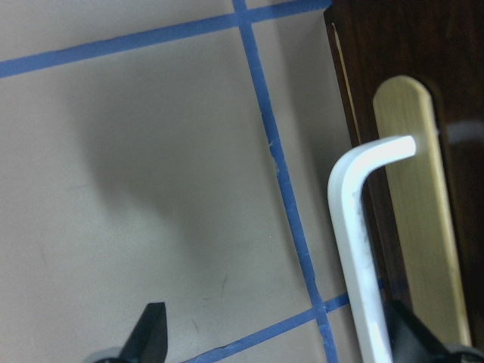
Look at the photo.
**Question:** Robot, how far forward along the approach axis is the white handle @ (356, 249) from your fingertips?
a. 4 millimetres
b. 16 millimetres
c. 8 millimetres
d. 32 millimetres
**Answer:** d.

